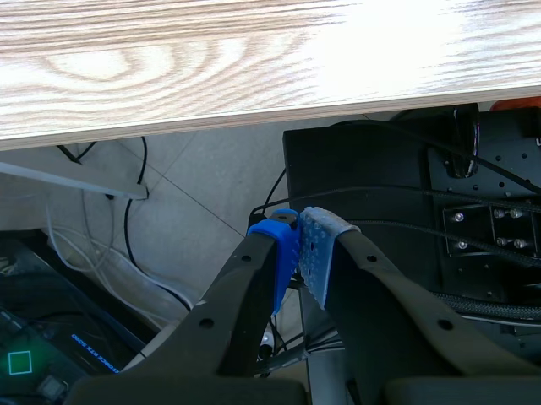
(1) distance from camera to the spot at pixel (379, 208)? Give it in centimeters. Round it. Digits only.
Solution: 38
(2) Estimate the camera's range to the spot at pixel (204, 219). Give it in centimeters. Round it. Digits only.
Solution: 87
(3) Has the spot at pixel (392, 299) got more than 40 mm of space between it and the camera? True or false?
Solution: true
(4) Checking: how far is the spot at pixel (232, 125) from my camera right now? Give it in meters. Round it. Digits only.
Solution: 0.16
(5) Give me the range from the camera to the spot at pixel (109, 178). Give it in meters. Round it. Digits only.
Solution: 0.65
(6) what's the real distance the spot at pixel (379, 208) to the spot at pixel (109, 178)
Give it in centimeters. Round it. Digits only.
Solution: 52
